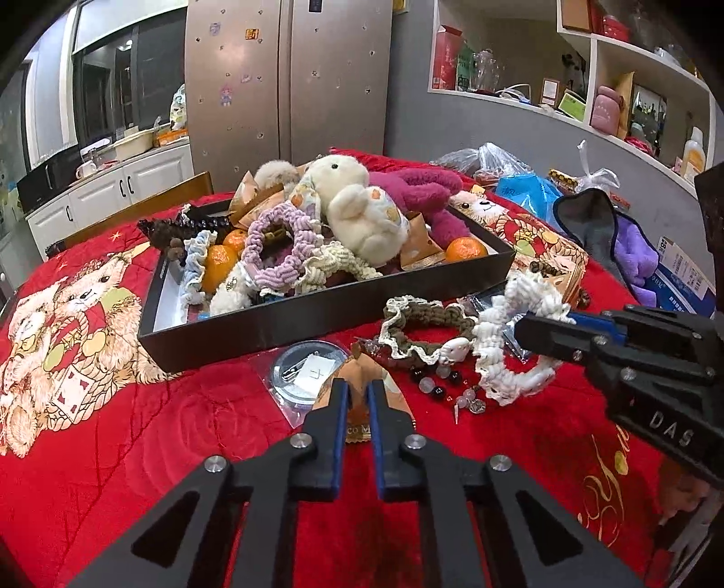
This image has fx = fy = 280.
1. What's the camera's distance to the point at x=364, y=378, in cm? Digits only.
12.3
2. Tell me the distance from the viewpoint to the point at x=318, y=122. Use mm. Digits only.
1005
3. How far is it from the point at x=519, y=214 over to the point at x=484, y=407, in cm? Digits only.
34.6
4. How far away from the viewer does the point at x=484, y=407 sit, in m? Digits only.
0.155
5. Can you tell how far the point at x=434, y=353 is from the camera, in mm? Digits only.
161
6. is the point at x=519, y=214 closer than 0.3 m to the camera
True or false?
false
